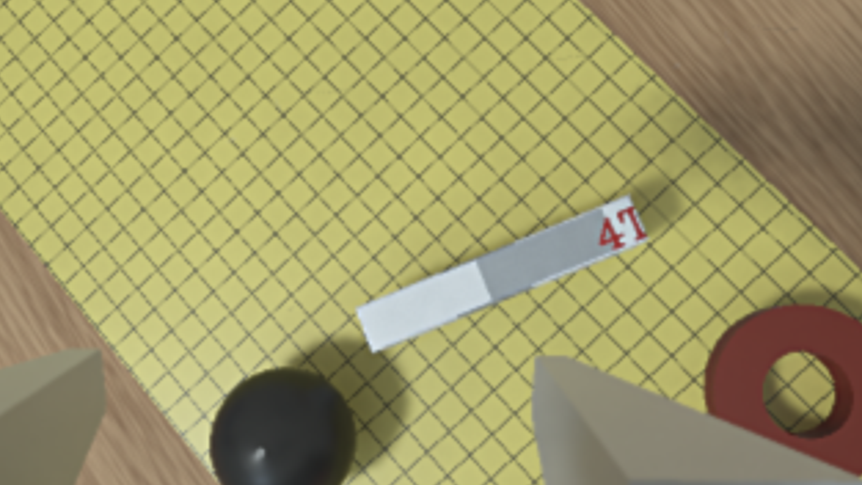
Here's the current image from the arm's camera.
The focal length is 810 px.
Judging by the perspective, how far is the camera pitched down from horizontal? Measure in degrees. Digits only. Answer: 82
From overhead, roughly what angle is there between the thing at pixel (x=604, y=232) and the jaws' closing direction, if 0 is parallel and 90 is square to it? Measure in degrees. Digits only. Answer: 23
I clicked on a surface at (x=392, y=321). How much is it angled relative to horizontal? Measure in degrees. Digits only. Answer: 1
